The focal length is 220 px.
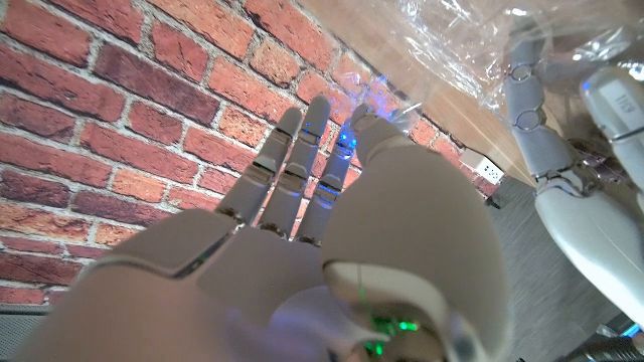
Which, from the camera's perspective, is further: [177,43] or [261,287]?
[177,43]

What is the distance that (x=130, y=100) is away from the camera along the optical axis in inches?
15.56

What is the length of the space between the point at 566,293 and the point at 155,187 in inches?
79.97

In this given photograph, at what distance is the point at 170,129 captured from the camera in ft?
1.432

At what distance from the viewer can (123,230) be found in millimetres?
509

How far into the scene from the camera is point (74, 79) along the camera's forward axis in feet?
1.180

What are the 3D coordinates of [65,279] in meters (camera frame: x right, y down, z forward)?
(-0.608, 0.195, 0.524)

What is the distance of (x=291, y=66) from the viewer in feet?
1.488

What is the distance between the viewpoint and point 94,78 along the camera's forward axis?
367 millimetres

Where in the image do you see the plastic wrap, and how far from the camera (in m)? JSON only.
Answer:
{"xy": [473, 45], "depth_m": 0.208}

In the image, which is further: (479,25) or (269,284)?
(479,25)

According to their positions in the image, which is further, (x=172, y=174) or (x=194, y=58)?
(x=172, y=174)

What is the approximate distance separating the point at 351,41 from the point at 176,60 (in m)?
0.318

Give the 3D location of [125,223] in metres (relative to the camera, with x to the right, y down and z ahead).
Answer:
(-0.451, 0.073, 0.503)

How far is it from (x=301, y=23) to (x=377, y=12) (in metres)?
0.216

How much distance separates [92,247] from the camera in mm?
509

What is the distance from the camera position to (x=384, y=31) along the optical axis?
304 millimetres

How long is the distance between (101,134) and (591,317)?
2.128 meters
